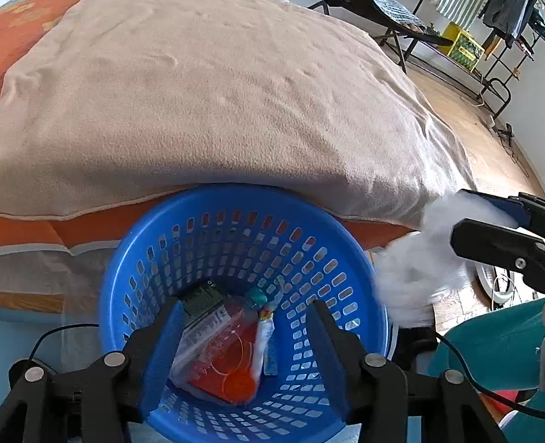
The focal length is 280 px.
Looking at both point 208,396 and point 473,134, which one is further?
point 473,134

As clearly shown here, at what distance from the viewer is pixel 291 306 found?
1.296ft

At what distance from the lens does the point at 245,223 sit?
0.31 m

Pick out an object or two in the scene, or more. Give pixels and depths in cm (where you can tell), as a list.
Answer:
- tan blanket (205, 99): 23.8 cm
- small tube (265, 334): 37.9 cm
- blue perforated basket (159, 274): 29.7 cm
- red plastic bottle (228, 365): 36.4 cm
- wad (411, 264)
- green-and-white packet (203, 310): 37.8 cm

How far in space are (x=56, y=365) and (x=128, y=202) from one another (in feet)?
1.15

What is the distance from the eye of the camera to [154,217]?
9.09 inches

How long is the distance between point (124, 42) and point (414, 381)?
386 millimetres

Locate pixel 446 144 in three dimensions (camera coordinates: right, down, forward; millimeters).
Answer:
(286, -126, 386)

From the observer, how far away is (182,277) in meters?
0.36

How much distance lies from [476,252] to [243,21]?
0.44 metres

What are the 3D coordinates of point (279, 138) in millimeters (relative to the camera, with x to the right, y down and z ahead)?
(7, -73, 244)

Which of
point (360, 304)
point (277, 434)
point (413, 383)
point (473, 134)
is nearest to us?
point (413, 383)

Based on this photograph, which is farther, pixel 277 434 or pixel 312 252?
pixel 312 252

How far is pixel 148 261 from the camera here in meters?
0.25

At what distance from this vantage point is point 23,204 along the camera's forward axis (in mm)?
175

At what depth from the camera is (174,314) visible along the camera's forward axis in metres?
0.10

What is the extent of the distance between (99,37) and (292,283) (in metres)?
0.41

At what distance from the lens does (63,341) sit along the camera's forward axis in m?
0.34
